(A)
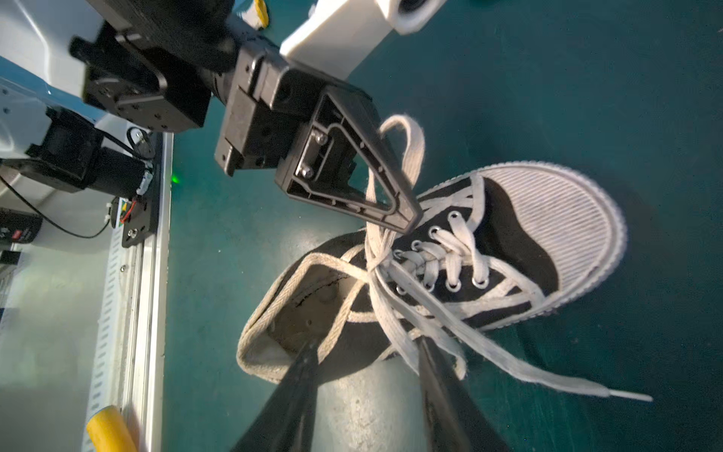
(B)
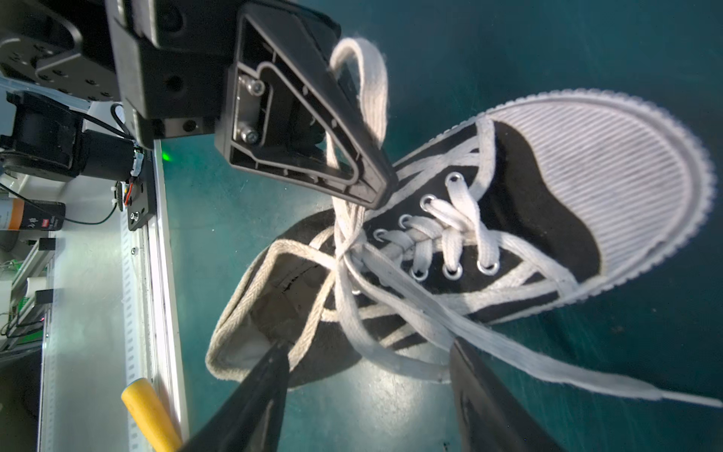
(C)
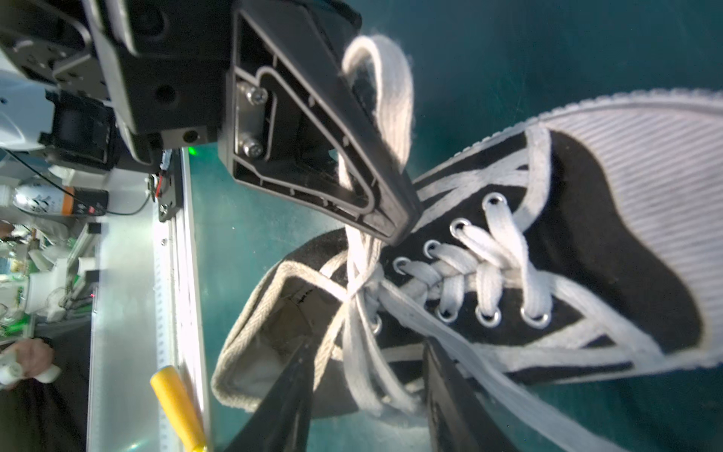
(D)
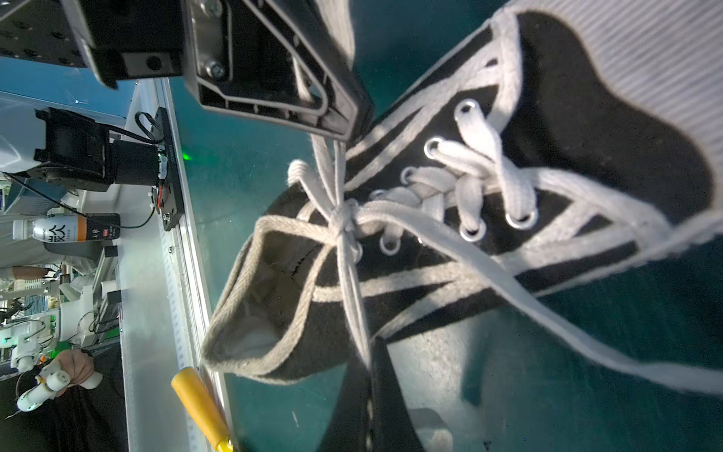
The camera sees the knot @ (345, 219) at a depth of 9 centimeters.
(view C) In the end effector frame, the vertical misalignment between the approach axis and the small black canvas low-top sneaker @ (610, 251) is 4 centimeters up.
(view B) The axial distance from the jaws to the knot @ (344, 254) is 3 centimeters.
